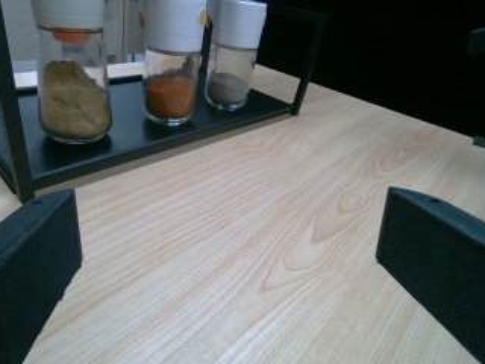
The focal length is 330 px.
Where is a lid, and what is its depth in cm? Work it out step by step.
Position in the image: (75, 14)
Endpoints: (34, 14), (103, 14)
Apparent size = 103 - 34 = 69 px
Actual size ~ 5.7 cm
Depth = focal length * actual size / apparent size = 330 * 5.7 / 69 = 27.3 cm
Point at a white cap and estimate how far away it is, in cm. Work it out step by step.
Position in the image: (173, 18)
Endpoints: (141, 25), (203, 25)
Apparent size = 203 - 141 = 62 px
Actual size ~ 6.9 cm
Depth = focal length * actual size / apparent size = 330 * 6.9 / 62 = 36.7 cm
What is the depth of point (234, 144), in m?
0.417
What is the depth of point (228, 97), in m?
0.468
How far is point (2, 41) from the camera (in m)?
0.201
